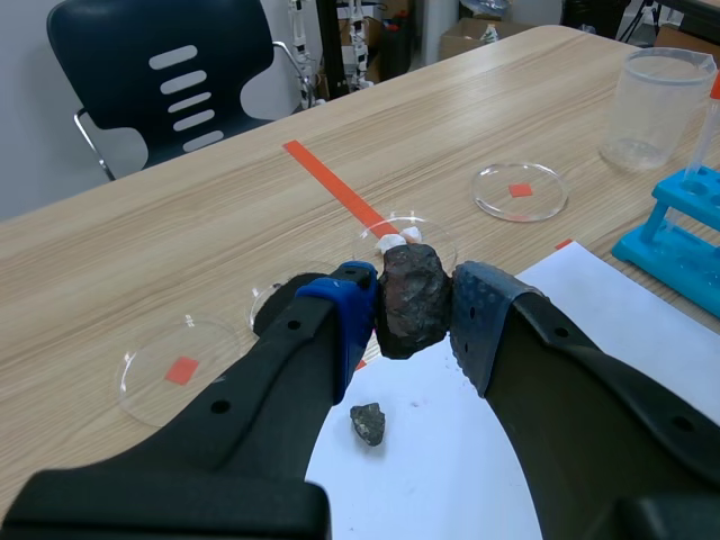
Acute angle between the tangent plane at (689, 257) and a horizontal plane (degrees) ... 3
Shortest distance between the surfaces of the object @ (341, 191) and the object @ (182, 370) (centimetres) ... 19.4
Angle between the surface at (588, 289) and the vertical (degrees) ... 89
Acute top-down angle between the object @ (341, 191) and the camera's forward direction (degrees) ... 29
